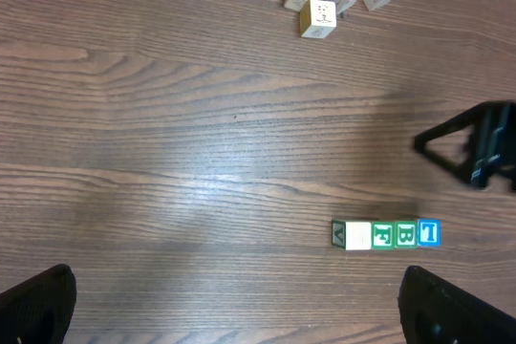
Q: Would the cube at (x=351, y=232) survive a crop that discards the left half of the image?
A: yes
Q: Which side of the whitish block at (x=317, y=14) needs a block so the blue block at (x=429, y=225) can't slide sideways into it, left or right, from the camera's view?
A: right
Q: If the whitish block at (x=317, y=14) were nudged slightly rightward in the image, would it get farther sideways from the blue block at (x=429, y=225)?
A: no
